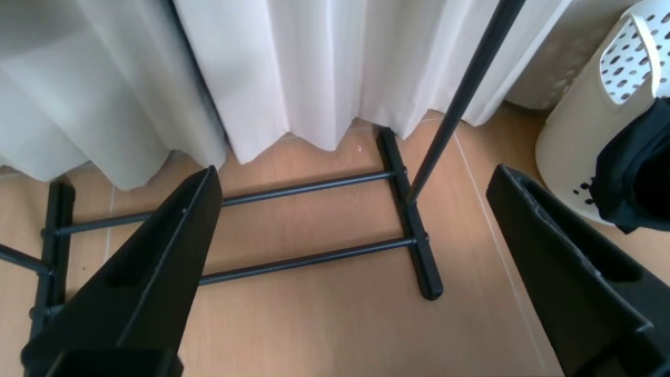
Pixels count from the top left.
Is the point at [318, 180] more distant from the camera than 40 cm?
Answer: yes
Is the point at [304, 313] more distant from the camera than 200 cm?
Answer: no
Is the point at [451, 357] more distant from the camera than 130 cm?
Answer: no
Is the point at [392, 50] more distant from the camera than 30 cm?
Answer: yes
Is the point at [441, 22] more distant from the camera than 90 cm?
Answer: no
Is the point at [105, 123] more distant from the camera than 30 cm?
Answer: yes
